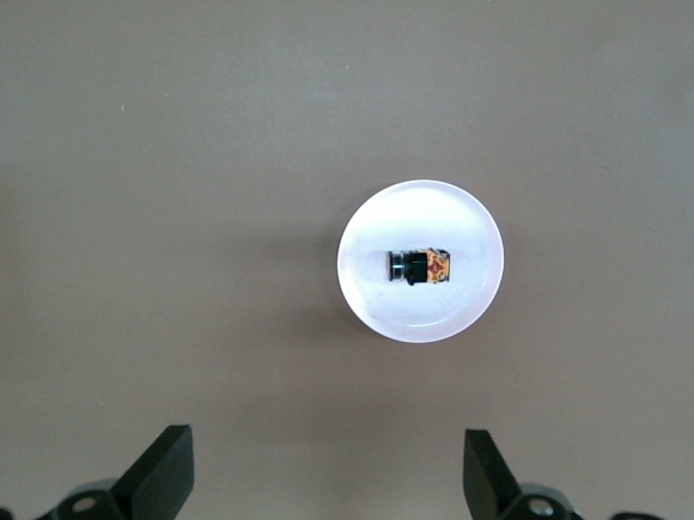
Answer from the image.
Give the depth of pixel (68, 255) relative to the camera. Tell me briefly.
The z-distance from the camera to pixel (68, 255) is 53.4 centimetres.
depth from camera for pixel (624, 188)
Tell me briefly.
Seen from the camera, pixel (624, 188) lies at a depth of 51.3 centimetres.
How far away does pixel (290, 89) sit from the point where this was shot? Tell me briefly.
Relative to the camera, pixel (290, 89) sits at a depth of 49.7 centimetres.
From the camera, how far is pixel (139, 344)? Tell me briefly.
Pixel (139, 344) is at a depth of 55.4 centimetres.
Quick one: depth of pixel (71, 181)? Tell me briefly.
The camera sees pixel (71, 181) at a depth of 51.8 centimetres.
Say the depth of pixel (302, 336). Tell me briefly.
Pixel (302, 336) lies at roughly 55.0 centimetres from the camera.
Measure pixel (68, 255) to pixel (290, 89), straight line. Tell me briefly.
The estimated distance from pixel (290, 89) to pixel (68, 255) is 31.3 centimetres.
